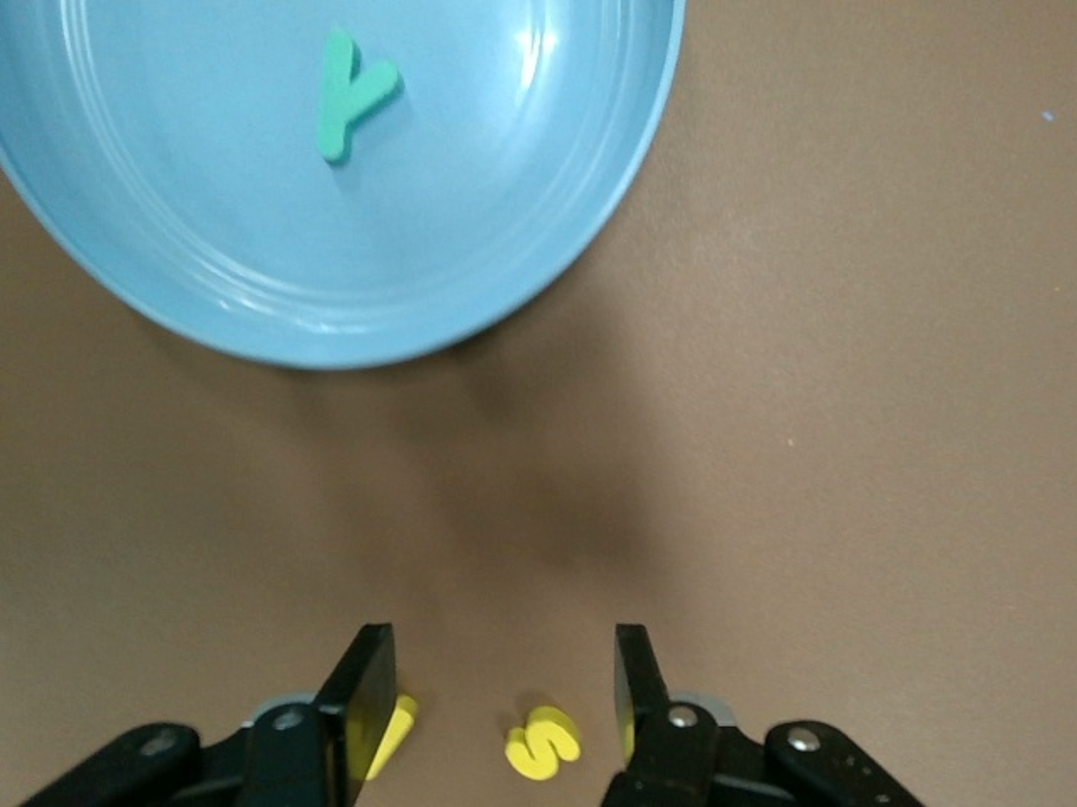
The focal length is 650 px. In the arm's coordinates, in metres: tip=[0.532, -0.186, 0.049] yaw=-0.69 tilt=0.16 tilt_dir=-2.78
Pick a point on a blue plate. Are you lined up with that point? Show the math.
Blue plate: pixel (159, 121)
Spot straight below the gripper: (526, 557)
Gap right in the picture ≈ -0.109 m
Gap up in the picture ≈ 0.141 m
Picture right, in the arm's axes = (cos(yaw), sin(yaw)) = (cos(-0.69), sin(-0.69)) = (0.771, -0.637)
Picture up, in the arm's axes = (-sin(yaw), cos(yaw)) = (0.637, 0.771)
Move = gap right × picture right + gap up × picture up = -0.109 × (0.771, -0.637) + 0.141 × (0.637, 0.771) = (0.006, 0.178) m
Goal = tip + move = (0.532, -0.186) + (0.006, 0.178) = (0.538, -0.008) m
Distance to move = √(0.006² + 0.178²) = 0.178 m
Lined up (within 0.02 m)? 0.178 ≥ 0.02, so no
